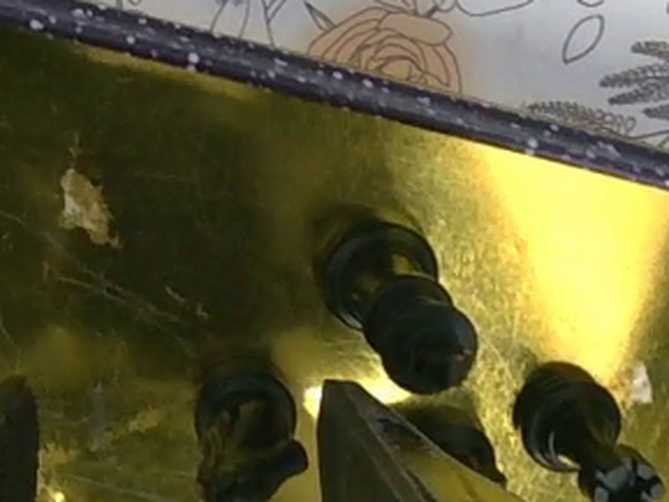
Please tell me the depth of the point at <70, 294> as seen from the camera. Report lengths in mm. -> 166 millimeters.
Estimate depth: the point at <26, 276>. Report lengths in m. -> 0.164 meters.
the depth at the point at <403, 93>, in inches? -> 4.8 inches.
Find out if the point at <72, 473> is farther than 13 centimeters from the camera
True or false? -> True.
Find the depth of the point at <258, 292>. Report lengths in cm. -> 17.2 centimeters.
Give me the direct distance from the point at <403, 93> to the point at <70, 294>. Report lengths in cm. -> 7.3 centimeters.
